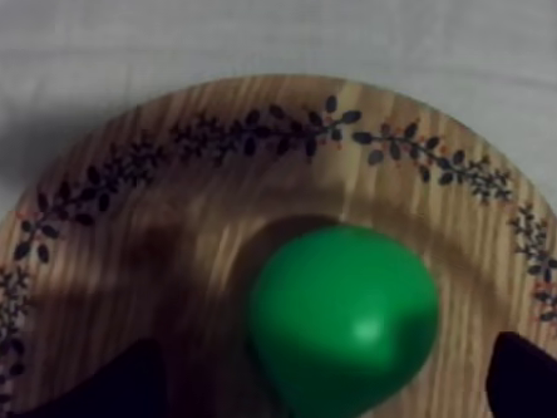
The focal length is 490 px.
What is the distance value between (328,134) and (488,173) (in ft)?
0.262

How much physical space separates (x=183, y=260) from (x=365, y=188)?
3.39 inches

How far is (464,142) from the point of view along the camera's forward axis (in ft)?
0.715

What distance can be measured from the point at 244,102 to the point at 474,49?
0.128 m

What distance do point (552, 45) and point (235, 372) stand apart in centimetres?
24.9

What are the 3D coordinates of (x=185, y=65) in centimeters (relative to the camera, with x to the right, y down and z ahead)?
(-4.5, -6.7, 21.9)

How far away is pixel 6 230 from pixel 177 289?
8.3cm

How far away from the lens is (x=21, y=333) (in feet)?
0.625

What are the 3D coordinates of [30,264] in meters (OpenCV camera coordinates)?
(-0.110, 0.024, 0.193)

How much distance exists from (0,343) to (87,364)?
0.043 m

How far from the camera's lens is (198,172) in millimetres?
208

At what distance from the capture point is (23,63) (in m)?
0.209

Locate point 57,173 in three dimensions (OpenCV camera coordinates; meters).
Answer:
(-0.097, -0.015, 0.197)

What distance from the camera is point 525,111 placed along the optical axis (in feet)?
0.770

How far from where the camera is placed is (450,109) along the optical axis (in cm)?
23.0

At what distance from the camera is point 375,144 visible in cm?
21.6

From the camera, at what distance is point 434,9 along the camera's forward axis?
0.770 feet

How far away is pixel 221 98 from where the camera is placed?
20.8cm
